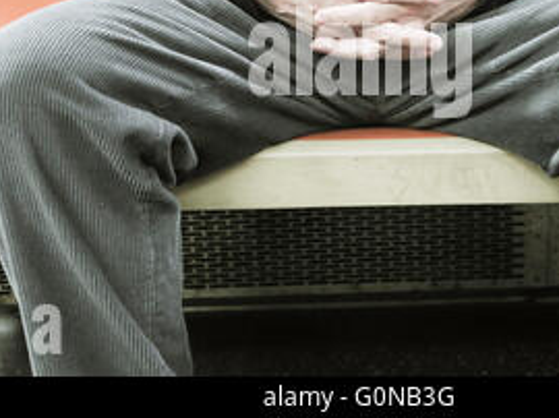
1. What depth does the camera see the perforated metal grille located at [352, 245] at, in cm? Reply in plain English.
In camera coordinates, the perforated metal grille located at [352, 245] has a depth of 162.0 cm.
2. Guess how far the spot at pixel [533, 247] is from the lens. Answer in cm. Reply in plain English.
The distance from the camera to the spot at pixel [533, 247] is 163.7 cm.
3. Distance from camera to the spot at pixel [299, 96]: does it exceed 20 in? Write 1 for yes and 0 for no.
1
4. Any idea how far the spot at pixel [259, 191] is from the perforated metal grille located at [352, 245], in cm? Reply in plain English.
Measured in 3D, the distance from the spot at pixel [259, 191] to the perforated metal grille located at [352, 245] is 40.8 cm.
